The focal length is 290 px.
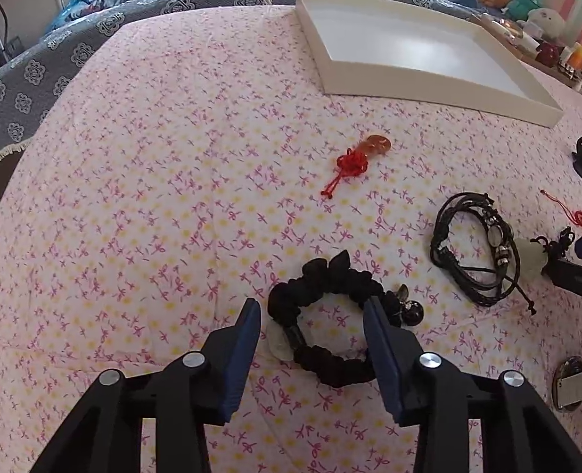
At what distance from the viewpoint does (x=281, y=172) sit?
181 mm

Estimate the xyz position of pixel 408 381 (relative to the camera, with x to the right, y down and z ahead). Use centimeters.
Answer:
(3.0, 3.8, 6.6)

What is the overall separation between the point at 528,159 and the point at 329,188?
0.722 ft

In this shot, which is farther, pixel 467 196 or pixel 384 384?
pixel 467 196

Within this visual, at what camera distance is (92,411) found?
0.163 feet

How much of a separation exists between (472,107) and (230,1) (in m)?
0.585

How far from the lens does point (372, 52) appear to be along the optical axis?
268 millimetres

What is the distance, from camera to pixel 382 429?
11.4 cm

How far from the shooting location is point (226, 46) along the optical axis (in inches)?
10.24

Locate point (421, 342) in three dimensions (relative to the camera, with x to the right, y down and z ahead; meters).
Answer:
(0.068, 0.056, 0.135)

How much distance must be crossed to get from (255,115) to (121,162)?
10.6 centimetres

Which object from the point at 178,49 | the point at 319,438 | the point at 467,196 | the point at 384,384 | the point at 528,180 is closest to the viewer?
the point at 384,384

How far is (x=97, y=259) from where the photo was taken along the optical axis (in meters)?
0.148

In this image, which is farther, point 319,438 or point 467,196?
point 467,196

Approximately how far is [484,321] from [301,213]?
0.421 feet

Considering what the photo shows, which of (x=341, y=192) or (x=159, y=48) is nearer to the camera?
(x=341, y=192)

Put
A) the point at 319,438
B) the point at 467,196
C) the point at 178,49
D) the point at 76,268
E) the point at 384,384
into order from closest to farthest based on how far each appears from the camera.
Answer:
the point at 384,384
the point at 319,438
the point at 76,268
the point at 467,196
the point at 178,49

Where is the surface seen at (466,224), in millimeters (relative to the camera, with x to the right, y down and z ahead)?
(117, -8, 171)

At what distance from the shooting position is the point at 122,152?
0.187m

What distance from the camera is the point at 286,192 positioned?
17.4cm

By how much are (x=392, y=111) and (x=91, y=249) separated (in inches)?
9.73

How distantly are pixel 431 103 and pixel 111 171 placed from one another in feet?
0.912

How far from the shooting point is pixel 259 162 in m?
0.184
